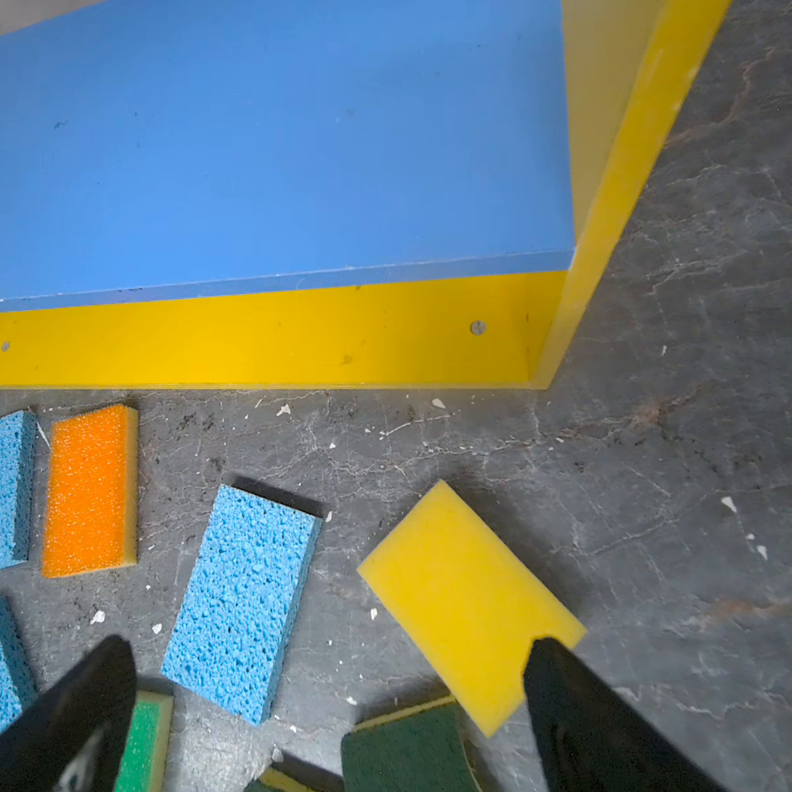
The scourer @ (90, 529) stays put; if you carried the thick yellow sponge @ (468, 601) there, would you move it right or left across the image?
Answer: left
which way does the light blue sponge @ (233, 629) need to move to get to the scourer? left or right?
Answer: left
